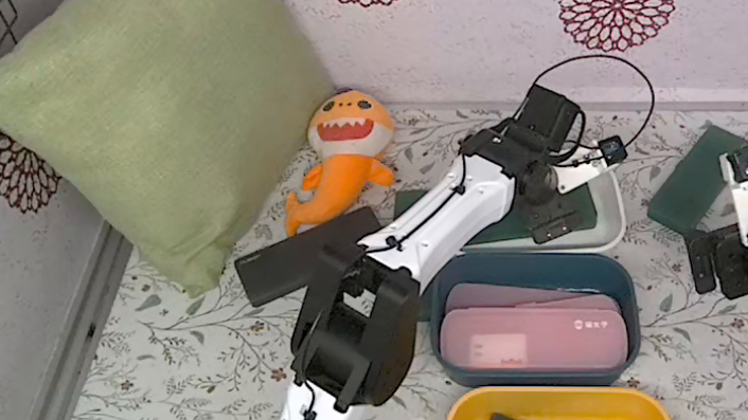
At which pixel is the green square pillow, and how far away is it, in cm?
(161, 70), 59.3 cm
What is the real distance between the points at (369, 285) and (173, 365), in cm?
41.7
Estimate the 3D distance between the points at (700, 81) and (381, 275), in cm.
77.8
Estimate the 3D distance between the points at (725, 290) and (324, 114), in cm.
62.1
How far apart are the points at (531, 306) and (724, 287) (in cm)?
26.0
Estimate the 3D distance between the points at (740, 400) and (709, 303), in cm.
13.3
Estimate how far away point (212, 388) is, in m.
0.946
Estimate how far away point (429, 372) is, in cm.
95.9
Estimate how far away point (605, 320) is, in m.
0.927
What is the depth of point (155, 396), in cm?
93.8
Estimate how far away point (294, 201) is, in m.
1.102
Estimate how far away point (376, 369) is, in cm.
64.8
